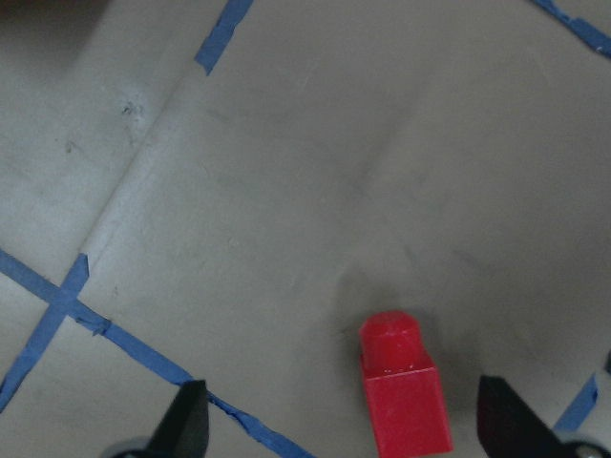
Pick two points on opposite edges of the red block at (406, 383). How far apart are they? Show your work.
Actual size ≈ 3.0 cm
Edge pixels: (366, 391), (438, 377)
Apparent size = √((438 - 366)² + (391 - 377)²) = 73 px
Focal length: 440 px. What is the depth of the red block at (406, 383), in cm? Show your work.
Distance = focal length × actual size / apparent size = 440 × 3.0 / 73 = 18.1 cm
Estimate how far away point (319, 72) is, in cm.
20.6
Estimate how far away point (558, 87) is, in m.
0.200
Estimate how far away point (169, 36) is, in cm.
20.8
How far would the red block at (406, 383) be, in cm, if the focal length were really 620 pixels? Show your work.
Distance = focal length × actual size / apparent size = 620 × 3.0 / 73 = 25.5 cm
